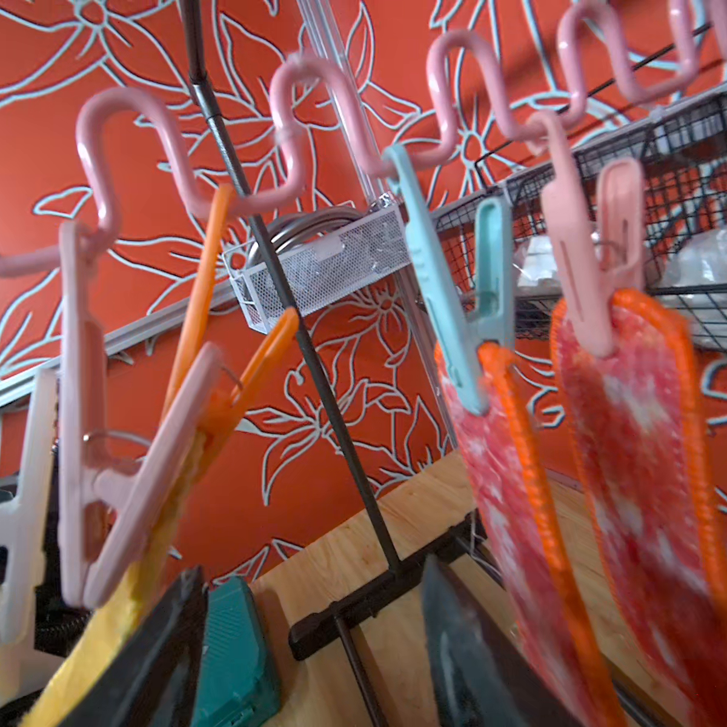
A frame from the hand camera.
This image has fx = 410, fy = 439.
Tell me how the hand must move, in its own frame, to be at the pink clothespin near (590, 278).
right 8.0 cm, up 5.3 cm, forward 5.3 cm

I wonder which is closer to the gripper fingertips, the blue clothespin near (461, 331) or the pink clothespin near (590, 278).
blue clothespin

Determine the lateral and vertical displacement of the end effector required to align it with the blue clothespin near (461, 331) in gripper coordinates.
right 4.0 cm, up 4.3 cm

